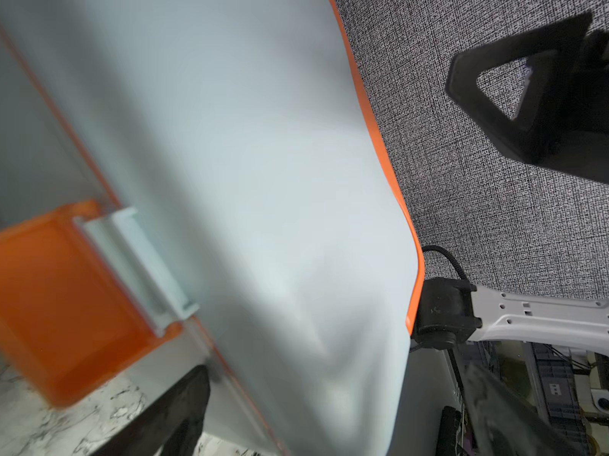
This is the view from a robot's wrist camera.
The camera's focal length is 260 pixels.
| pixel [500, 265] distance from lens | 561 millimetres |
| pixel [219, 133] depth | 69 millimetres |
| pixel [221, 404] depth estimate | 101 millimetres |
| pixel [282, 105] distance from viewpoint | 90 millimetres |
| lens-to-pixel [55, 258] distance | 71 millimetres |
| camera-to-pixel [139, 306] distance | 77 millimetres |
